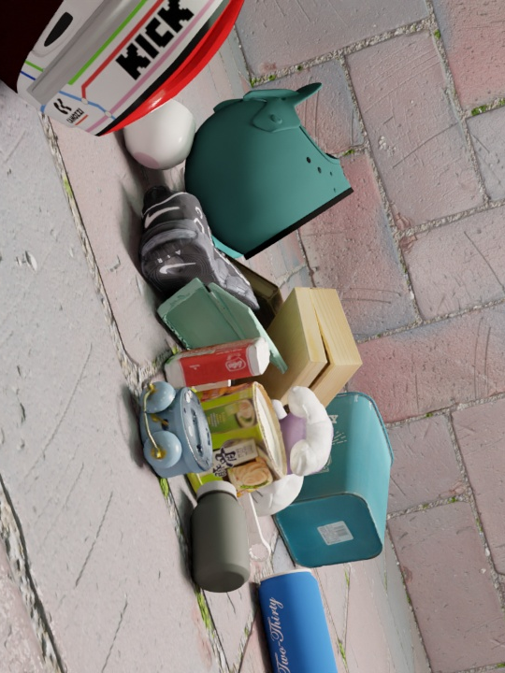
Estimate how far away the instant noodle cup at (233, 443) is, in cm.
100.5
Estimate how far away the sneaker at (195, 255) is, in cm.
111.1
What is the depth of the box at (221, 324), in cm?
108.0
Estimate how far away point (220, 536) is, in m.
0.871
